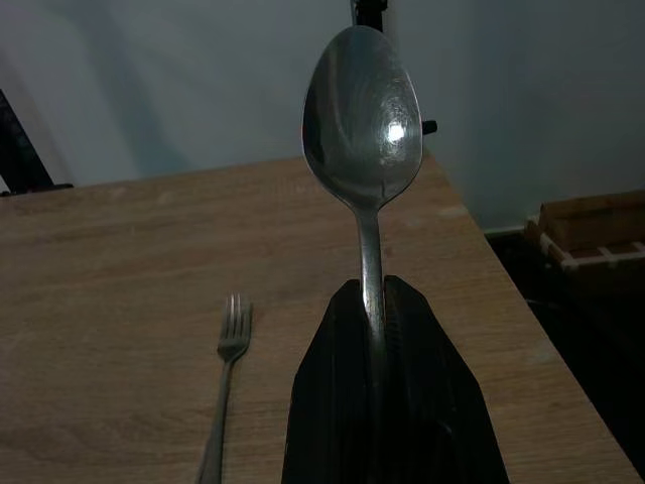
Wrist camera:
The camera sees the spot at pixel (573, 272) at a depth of 1.03 m.
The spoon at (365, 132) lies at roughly 0.12 m from the camera.
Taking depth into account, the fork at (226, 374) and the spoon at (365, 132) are 0.20 m apart.
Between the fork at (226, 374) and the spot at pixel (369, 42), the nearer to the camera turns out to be the spot at pixel (369, 42).
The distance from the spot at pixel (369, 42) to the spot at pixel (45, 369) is 0.32 m.
